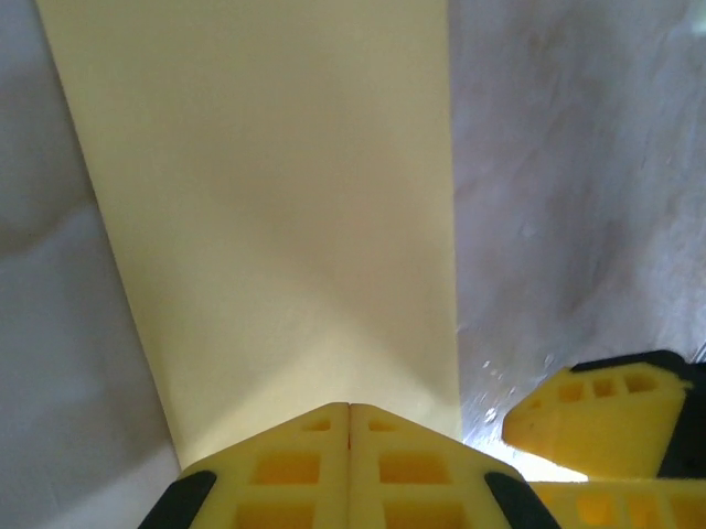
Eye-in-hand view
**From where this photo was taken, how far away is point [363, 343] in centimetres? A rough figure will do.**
13

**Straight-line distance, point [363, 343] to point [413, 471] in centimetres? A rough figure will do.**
6

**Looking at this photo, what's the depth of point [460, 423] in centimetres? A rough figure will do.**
17

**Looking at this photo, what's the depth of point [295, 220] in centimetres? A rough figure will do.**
10

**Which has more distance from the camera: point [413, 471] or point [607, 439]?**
point [607, 439]

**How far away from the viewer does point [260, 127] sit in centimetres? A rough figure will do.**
9

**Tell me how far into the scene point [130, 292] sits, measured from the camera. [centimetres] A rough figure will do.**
8

